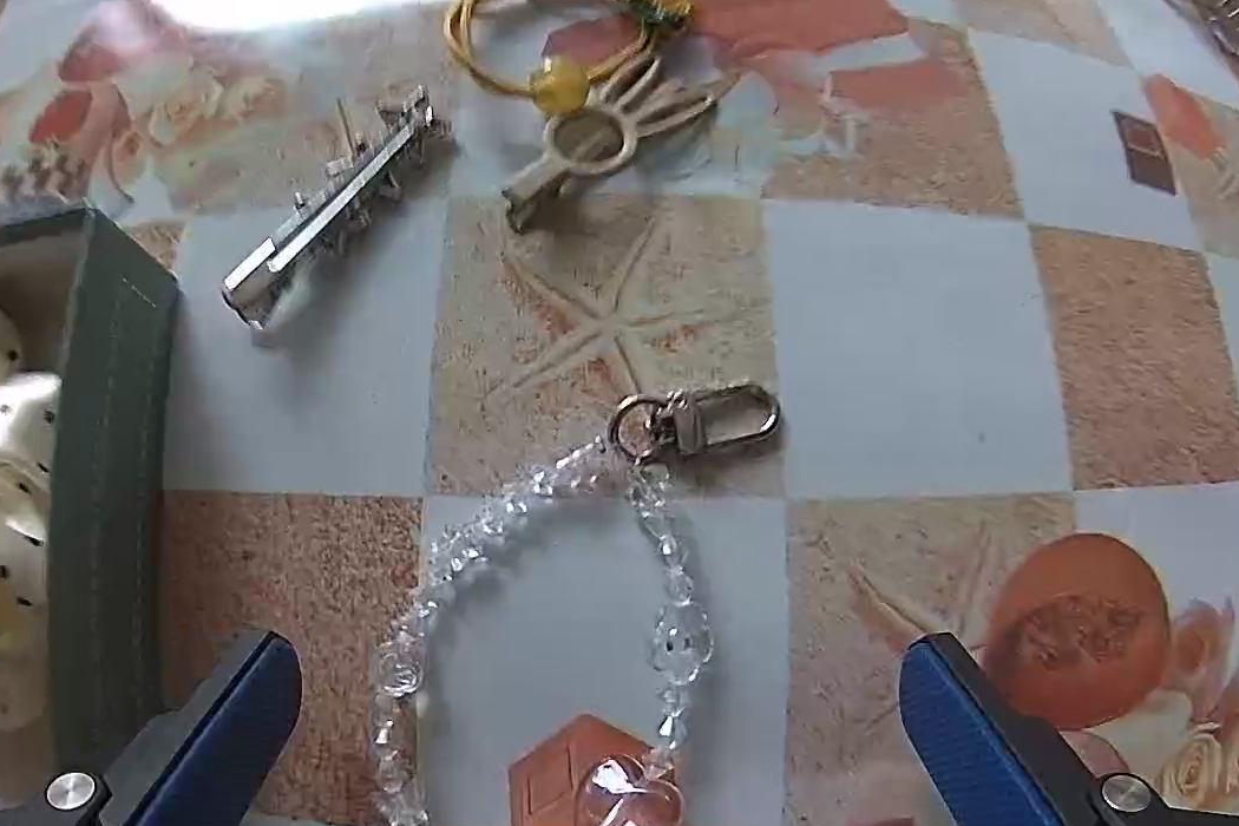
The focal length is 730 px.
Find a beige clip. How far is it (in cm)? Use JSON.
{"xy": [633, 109], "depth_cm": 15.0}
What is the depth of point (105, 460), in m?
0.112
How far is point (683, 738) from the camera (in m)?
0.120
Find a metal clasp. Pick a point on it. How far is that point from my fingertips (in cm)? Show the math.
Where the fingertips would meet: at (597, 617), depth ~ 13.1 cm
Metal clasp: at (692, 423), depth ~ 13.4 cm
Ahead = object depth - fingertip depth = 13.4 - 13.1 = 0.3 cm
Right of the fingertips ~ 1.8 cm
Down from the fingertips ~ -3.6 cm
Straight-line distance = sqrt(ahead**2 + right**2 + down**2) = sqrt(0.3**2 + 1.8**2 + (-3.6)**2) = 4.0 cm
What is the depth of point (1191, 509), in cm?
12.9
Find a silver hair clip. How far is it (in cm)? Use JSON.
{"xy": [325, 220], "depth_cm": 13.8}
